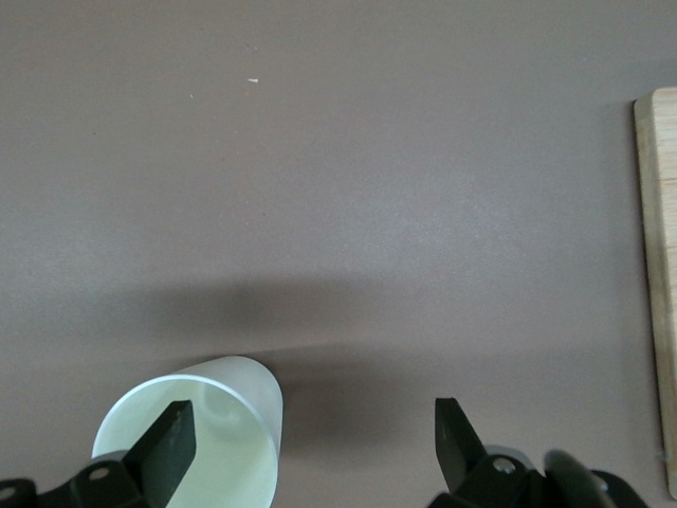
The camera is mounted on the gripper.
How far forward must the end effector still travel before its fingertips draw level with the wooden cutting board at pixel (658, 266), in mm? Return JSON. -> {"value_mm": 72}
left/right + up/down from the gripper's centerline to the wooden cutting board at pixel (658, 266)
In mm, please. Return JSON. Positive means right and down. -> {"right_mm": 194, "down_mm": -45}
